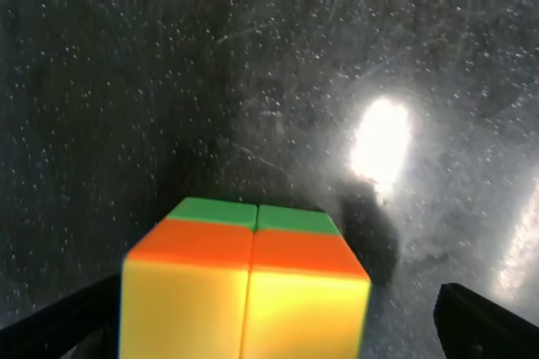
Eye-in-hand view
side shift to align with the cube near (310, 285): 5mm to the right
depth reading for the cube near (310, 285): 70mm
